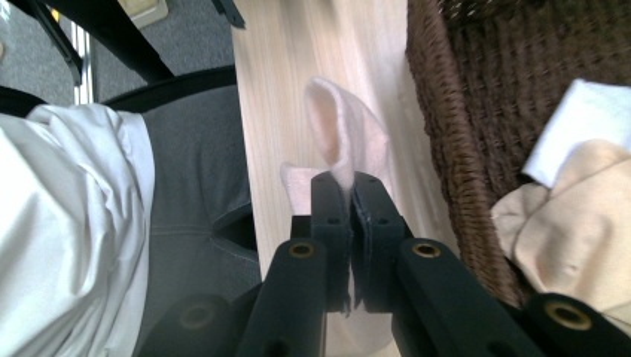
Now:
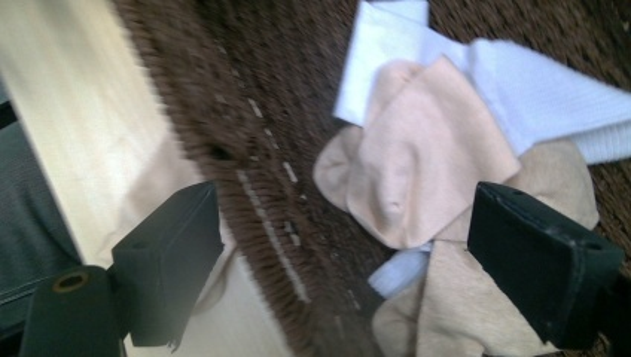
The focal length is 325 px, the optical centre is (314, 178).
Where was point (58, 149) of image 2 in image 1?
[261, 129]
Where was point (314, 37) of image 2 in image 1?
[516, 98]
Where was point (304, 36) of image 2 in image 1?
[507, 95]
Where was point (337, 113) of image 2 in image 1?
[526, 170]
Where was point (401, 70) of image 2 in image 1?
[608, 151]
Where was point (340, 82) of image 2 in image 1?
[534, 144]
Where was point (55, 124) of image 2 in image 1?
[265, 108]
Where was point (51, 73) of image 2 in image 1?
[274, 68]
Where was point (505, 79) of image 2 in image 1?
out of view
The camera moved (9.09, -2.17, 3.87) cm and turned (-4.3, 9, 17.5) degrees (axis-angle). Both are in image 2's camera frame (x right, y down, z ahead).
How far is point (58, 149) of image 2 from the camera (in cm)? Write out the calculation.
In image 1: (261, 129)
Lens distortion: small
Without the rotation = (261, 129) rotated by (4.3, -9, -17.5) degrees = (189, 129)
Parallax in x = 189 - 58 = 131 px
Pixels from centre = 189 - 314 = -125 px
Depth = (focal length * move right - pixels from centre * move ahead) / parallax = (325 * 9.09 - (-125) * 3.87) / 131 = (2954.25 - (-483.75)) / 131 = 3438 / 131 = 26.2 cm
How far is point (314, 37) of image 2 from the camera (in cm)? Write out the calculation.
In image 1: (516, 98)
Lens distortion: small
Without the rotation = (516, 98) rotated by (4.3, -9, -17.5) degrees = (422, 31)
Parallax in x = 422 - 314 = 108 px
Pixels from centre = 422 - 314 = 108 px
Depth = (focal length * move right - pixels from centre * move ahead) / parallax = (325 * 9.09 - 108 * 3.87) / 108 = (2954.25 - 417.96) / 108 = 2536.29 / 108 = 23.5 cm
